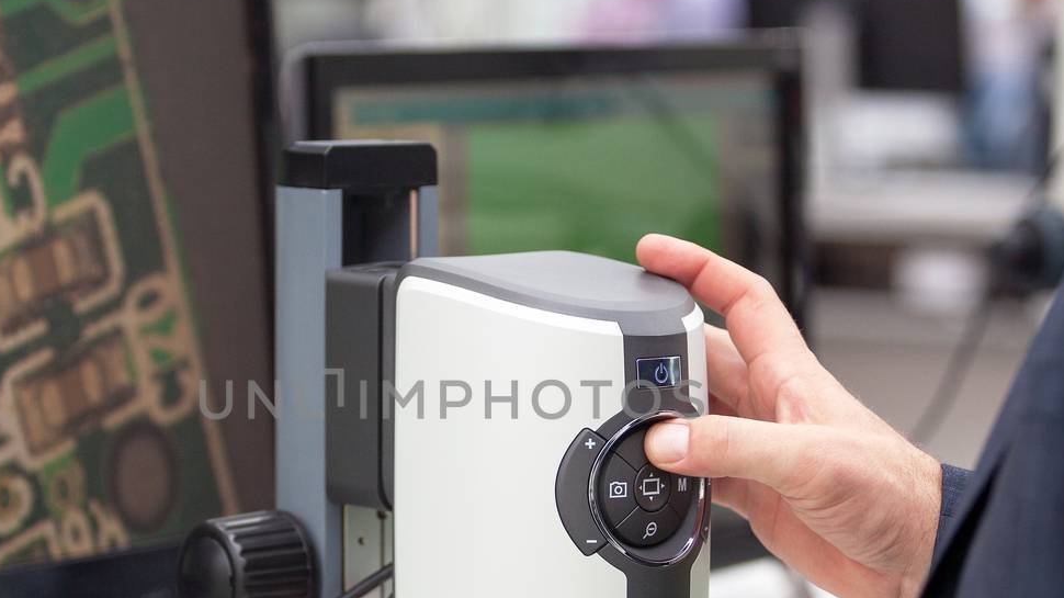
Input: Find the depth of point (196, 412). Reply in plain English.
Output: About 1.89 metres.
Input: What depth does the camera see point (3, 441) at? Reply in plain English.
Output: 1.78 metres from the camera.
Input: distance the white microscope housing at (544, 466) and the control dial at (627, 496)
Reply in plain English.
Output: They're about 0.04 metres apart.
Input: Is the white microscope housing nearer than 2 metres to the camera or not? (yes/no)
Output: yes
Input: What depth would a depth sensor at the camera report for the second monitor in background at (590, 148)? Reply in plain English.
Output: Around 2.16 metres.
